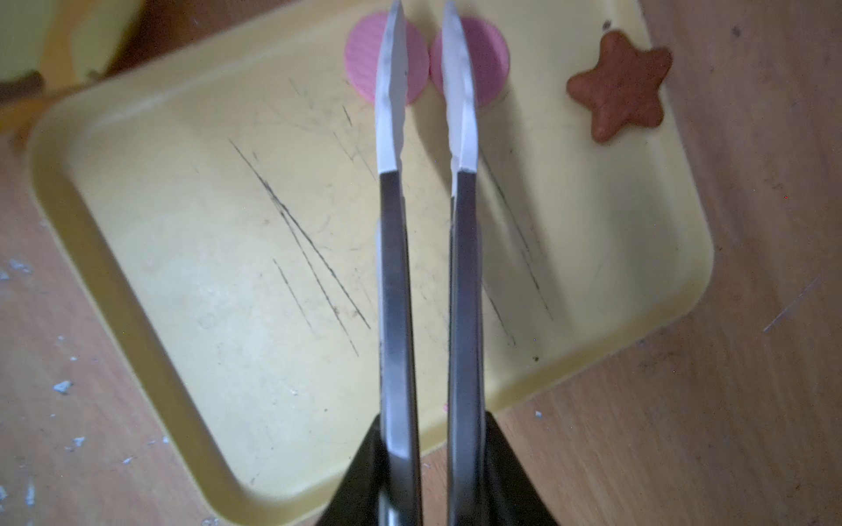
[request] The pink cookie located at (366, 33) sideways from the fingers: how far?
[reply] Left 3.2 cm
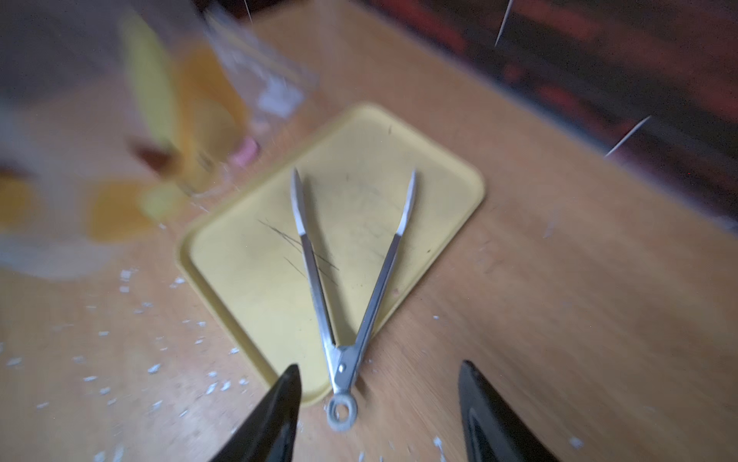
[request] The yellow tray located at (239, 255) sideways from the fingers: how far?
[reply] Left 14.5 cm
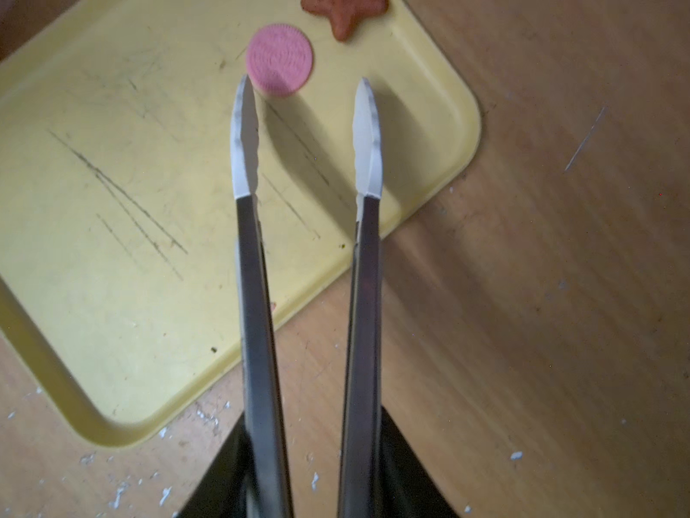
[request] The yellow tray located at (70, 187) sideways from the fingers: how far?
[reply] Left 15.2 cm
